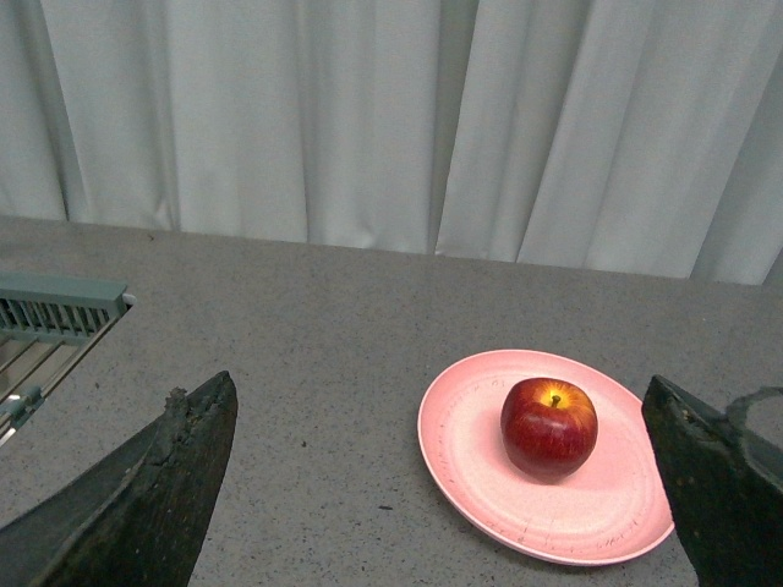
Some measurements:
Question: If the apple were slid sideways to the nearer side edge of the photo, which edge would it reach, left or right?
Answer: right

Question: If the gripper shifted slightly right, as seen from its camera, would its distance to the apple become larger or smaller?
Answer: smaller

